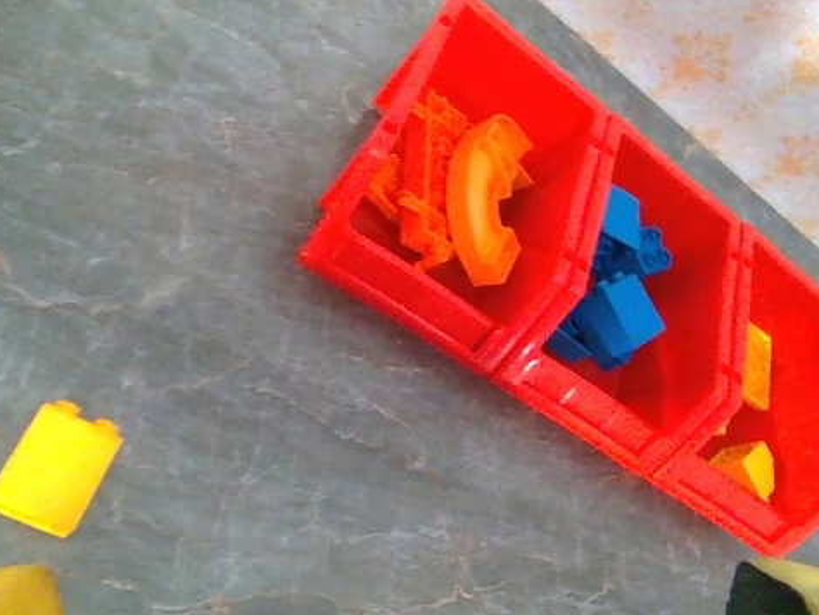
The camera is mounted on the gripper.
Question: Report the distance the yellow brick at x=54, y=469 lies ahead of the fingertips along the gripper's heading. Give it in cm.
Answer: 13.2

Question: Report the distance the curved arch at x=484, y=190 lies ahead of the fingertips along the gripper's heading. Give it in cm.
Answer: 29.4

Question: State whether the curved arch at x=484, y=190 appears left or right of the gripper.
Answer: right

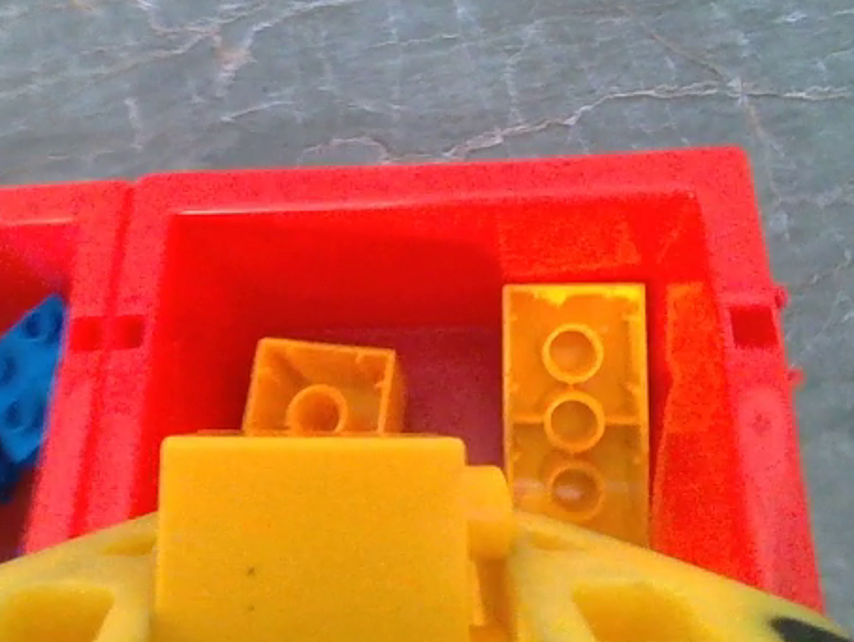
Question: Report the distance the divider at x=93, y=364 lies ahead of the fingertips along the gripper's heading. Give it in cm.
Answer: 4.9

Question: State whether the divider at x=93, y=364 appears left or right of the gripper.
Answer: left

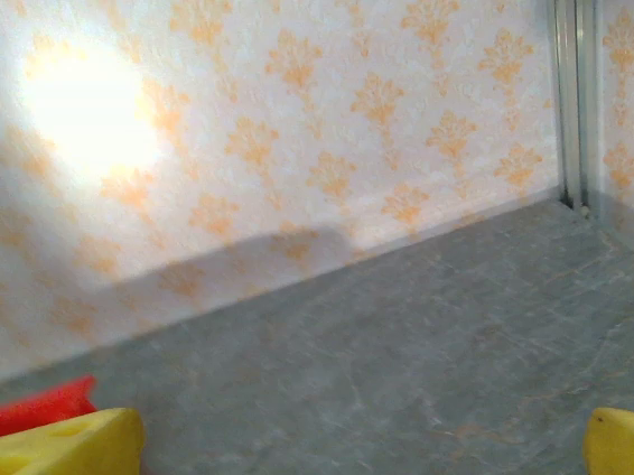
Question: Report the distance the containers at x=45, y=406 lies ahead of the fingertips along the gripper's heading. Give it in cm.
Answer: 17.3

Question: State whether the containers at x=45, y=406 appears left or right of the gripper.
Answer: left

